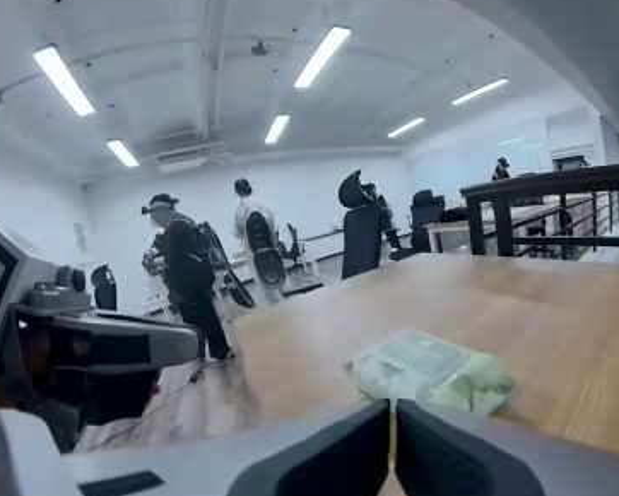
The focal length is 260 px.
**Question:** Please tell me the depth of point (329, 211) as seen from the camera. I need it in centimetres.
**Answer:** around 618.2 centimetres

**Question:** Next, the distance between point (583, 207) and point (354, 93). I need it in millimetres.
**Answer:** around 4396 millimetres

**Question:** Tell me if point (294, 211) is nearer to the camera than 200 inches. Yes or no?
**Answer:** no

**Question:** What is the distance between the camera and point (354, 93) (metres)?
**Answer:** around 4.680 metres

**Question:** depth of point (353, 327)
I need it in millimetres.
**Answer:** around 522 millimetres

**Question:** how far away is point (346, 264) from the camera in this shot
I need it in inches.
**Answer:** around 57.4 inches

